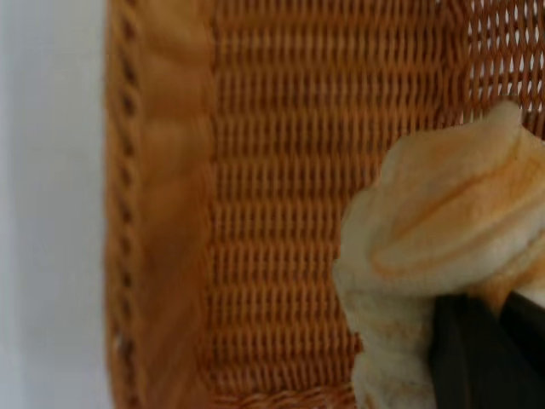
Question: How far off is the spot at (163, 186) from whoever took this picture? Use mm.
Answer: 230 mm

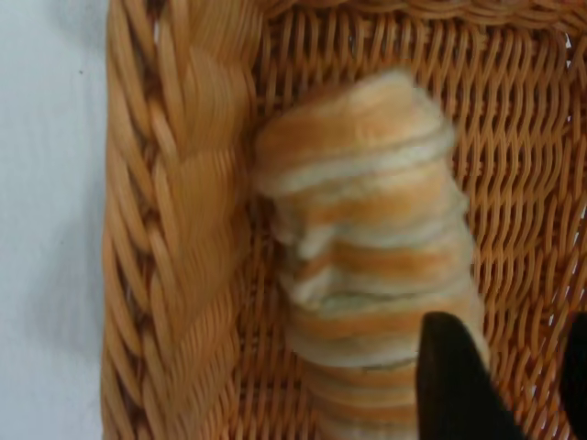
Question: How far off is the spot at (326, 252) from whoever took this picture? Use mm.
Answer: 184 mm

